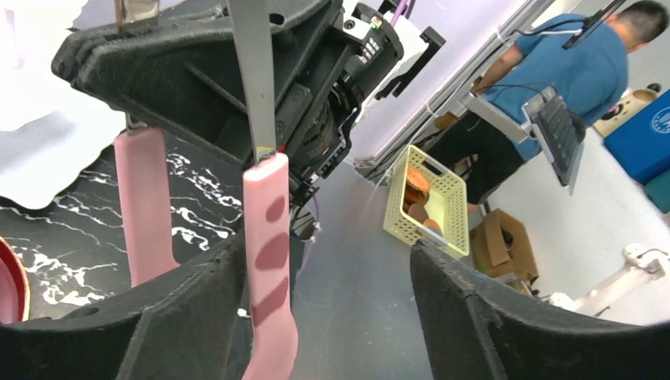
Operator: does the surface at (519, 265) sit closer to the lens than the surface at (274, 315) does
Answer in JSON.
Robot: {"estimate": false}
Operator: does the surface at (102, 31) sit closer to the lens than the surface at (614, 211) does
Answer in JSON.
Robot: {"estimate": true}
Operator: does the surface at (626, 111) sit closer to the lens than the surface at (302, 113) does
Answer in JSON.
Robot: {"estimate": false}
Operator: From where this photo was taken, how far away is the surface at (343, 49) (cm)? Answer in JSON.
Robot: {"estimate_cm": 19.4}
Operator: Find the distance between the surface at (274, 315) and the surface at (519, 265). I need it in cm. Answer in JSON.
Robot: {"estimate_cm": 287.7}
